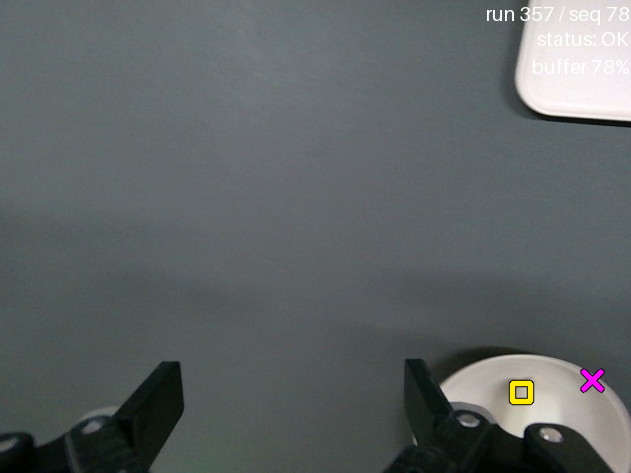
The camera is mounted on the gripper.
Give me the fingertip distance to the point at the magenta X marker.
About 13.3 in.

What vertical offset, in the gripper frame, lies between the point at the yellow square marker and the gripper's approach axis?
It's 4.4 in down.

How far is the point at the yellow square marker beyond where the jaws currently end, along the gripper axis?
The point at the yellow square marker: 8.3 in.

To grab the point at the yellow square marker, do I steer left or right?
Right, I think.

